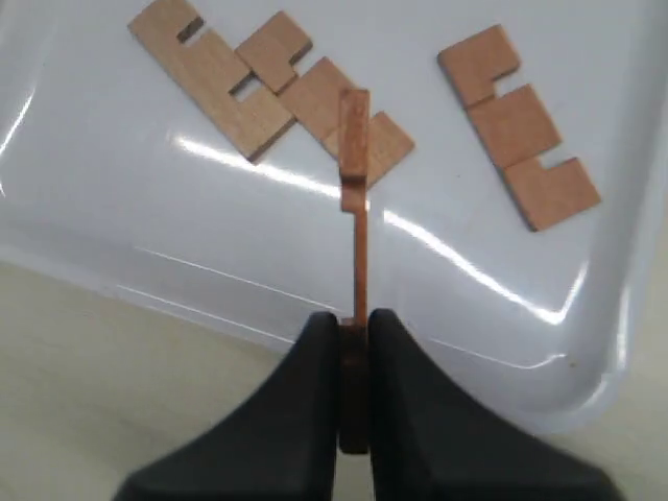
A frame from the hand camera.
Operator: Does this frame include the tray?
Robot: yes
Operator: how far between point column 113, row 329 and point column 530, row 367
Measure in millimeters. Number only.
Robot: 154
